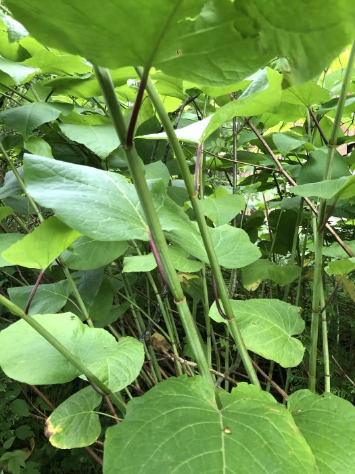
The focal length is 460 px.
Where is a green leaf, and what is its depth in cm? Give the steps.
Pixel: (203, 435)
Endpoints: (107, 431), (304, 441)
Size in pixels = sqrt((304 - 107)^2 + (441 - 431)^2) = 197 px
Physical size: about 19.4 cm
Depth = focal length * physical size / size in pixels = 460 * 19.4 / 197 = 45.3 cm
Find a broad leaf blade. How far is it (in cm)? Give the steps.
Pixel: (268, 328)
Endpoints: (214, 303), (303, 351)
Size in pixels = sqrt((303 - 214)^2 + (351 - 303)^2) = 101 px
Physical size: about 15.5 cm
Depth = focal length * physical size / size in pixels = 460 * 15.5 / 101 = 70.6 cm
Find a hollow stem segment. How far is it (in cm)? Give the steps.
Pixel: (151, 221)
Endpoints: (97, 66), (208, 380)
Size in pixels = sqrt((208 - 97)^2 + (380 - 66)^2) = 333 px
Physical size: about 34.7 cm
Depth = focal length * physical size / size in pixels = 460 * 34.7 / 333 = 47.9 cm
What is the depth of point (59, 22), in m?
0.370
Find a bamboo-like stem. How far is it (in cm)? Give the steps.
Pixel: (202, 230)
Endpoints: (140, 68), (256, 384)
Size in pixels = sqrt((256 - 140)^2 + (384 - 68)^2) = 337 px
Physical size: about 42.0 cm
Depth = focal length * physical size / size in pixels = 460 * 42.0 / 337 = 57.3 cm
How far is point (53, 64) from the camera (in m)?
0.940
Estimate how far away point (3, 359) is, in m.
0.611
